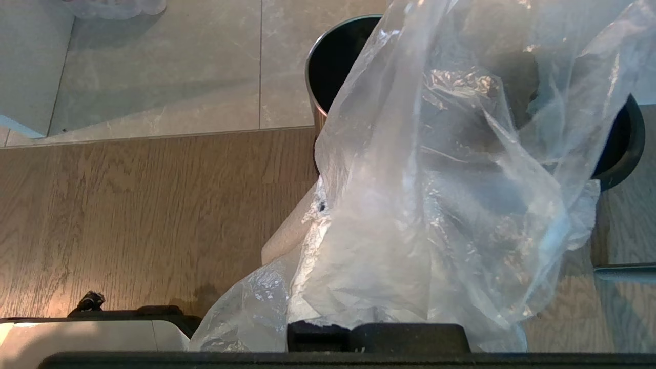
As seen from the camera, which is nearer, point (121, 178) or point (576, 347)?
point (576, 347)

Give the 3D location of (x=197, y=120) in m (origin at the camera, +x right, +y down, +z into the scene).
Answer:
(-0.315, -0.161, 0.793)

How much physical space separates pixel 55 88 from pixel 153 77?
245 mm

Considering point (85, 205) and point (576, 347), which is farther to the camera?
point (85, 205)

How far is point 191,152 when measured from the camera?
76.8 cm

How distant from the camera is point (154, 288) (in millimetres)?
682

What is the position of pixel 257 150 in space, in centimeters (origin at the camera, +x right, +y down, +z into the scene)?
(-16.3, -8.5, 76.4)

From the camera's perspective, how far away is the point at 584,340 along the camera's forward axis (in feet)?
2.167

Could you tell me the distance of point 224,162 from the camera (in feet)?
2.486

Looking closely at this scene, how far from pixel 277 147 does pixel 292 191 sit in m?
0.112

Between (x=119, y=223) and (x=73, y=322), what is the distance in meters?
0.320

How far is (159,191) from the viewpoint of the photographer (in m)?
0.743

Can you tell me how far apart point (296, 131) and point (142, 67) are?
1.469ft

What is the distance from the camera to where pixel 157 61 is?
849mm

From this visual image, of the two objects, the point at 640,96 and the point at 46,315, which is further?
the point at 640,96

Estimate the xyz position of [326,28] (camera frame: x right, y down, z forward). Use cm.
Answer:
(-0.4, -40.9, 84.7)

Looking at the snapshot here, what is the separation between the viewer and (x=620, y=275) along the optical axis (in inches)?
25.43

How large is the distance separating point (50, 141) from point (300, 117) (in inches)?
23.84

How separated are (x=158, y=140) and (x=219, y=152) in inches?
6.04

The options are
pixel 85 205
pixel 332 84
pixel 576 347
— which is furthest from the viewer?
pixel 85 205

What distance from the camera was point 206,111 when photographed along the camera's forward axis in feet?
2.621

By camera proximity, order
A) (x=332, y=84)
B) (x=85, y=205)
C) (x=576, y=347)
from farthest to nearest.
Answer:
1. (x=85, y=205)
2. (x=576, y=347)
3. (x=332, y=84)

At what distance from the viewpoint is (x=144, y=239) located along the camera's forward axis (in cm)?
71.2
